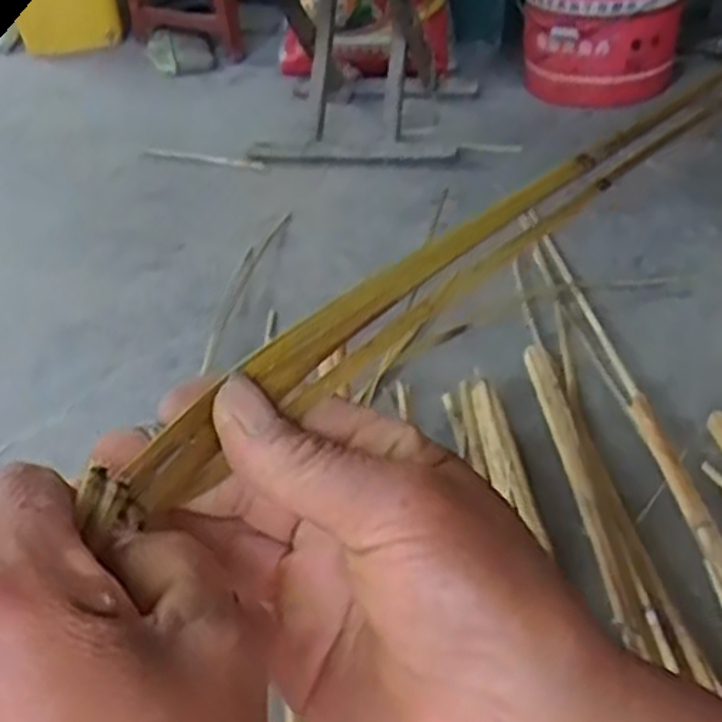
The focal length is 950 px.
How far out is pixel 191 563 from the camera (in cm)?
20.8

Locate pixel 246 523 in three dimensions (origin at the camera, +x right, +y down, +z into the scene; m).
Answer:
(-0.031, 0.044, 0.256)

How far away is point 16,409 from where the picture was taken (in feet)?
3.072

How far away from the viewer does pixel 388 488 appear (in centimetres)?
22.3

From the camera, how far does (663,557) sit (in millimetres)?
730

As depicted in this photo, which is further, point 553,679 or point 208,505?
point 208,505

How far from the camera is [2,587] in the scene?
6.68 inches

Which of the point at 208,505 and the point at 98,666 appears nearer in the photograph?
the point at 98,666

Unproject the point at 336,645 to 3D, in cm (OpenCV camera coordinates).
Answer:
(-0.7, 7.6, 25.2)

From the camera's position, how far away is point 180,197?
4.517 ft

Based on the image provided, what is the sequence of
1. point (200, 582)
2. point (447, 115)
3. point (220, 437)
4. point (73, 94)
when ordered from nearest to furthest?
point (200, 582) < point (220, 437) < point (447, 115) < point (73, 94)

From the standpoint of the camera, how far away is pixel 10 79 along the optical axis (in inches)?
72.12

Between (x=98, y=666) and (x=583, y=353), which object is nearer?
(x=98, y=666)

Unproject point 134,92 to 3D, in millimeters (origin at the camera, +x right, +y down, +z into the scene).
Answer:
(-427, -506, 1766)

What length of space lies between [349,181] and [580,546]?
80.4cm

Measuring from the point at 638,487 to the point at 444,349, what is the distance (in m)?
0.299

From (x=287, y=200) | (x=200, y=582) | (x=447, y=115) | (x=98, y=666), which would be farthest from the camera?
(x=447, y=115)

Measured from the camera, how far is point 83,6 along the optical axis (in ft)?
6.693

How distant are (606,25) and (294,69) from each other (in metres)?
0.591

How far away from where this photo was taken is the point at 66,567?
0.179m

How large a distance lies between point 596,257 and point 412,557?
3.373 feet

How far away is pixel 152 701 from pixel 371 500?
7.3 cm
